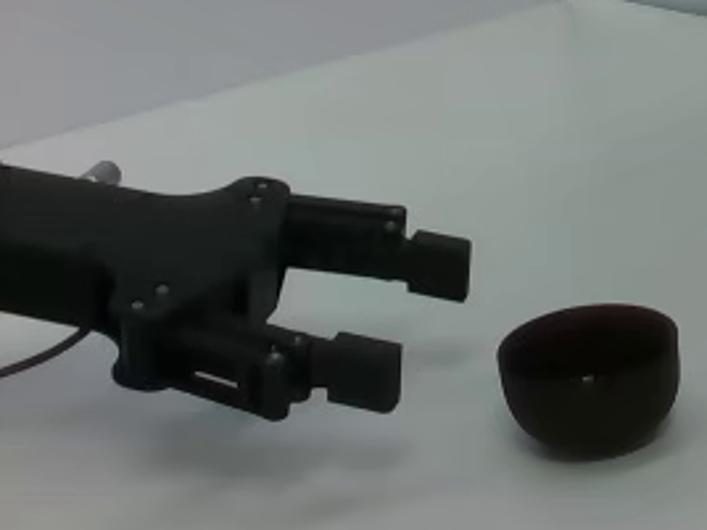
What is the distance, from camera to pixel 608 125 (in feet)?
2.372

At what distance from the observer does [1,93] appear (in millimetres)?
853

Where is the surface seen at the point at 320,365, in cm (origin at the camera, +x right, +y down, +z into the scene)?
(-0.9, 2.6, 42.8)

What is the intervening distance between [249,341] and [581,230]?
8.43 inches

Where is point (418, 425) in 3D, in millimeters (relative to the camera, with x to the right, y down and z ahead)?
(19, 47, 473)

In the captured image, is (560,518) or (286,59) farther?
(286,59)

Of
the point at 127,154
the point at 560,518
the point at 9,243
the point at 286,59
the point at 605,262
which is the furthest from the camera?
the point at 286,59

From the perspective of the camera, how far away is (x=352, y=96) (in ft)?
2.803

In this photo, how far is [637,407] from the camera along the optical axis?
1.400ft

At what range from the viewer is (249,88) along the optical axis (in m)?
0.910

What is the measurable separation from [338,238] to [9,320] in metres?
0.186

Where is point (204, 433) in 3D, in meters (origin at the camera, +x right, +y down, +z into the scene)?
(-0.044, 0.051, 0.497)

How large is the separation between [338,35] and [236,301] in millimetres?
503

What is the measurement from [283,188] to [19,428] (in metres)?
0.116

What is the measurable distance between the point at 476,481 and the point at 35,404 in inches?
6.81

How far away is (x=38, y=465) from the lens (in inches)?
19.61

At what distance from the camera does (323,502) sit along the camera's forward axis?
441 mm

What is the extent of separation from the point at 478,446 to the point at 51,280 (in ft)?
0.414

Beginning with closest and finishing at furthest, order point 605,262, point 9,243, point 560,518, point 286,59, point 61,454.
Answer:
point 560,518, point 9,243, point 61,454, point 605,262, point 286,59

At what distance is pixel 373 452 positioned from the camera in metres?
0.464

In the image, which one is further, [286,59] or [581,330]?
[286,59]

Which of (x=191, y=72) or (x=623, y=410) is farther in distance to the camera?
(x=191, y=72)

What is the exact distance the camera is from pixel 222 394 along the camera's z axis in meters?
0.430
